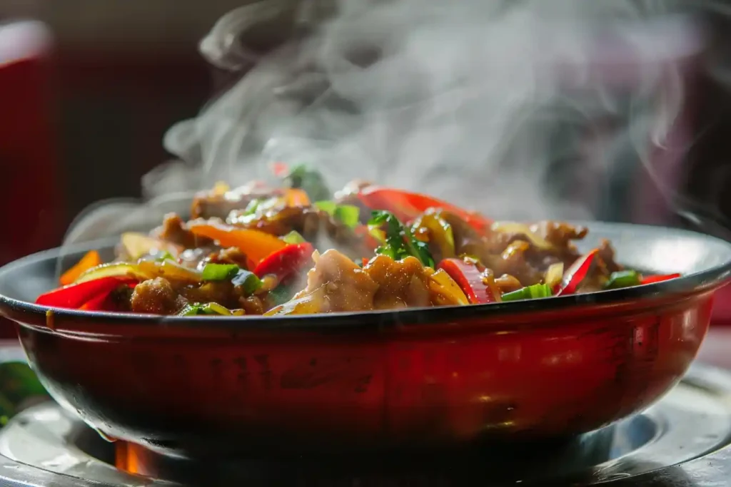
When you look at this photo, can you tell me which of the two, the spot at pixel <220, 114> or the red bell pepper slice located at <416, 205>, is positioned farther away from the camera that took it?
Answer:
The spot at pixel <220, 114>
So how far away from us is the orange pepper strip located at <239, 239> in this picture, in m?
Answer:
Around 0.423 metres
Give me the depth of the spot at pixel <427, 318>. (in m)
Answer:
Around 0.325 metres
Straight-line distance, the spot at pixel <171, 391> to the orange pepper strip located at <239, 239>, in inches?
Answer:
Around 3.5 inches
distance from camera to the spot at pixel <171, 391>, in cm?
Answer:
Around 34.5 centimetres
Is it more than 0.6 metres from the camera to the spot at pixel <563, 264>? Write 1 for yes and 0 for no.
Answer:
0
